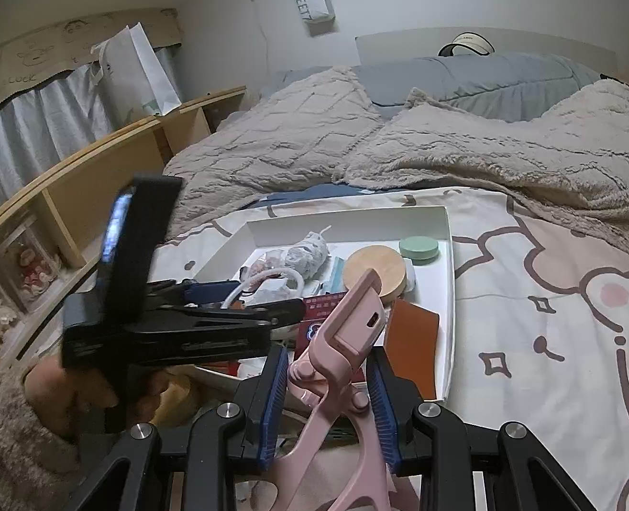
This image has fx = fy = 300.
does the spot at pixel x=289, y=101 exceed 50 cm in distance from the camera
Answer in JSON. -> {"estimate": true}
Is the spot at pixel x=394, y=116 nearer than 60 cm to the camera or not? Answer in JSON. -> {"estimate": false}
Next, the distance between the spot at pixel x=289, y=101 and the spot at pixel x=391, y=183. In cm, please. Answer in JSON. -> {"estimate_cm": 44.2}
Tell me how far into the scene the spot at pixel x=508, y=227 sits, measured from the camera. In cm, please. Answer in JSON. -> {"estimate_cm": 34.5}
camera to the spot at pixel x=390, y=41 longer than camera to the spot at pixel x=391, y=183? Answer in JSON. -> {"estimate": true}
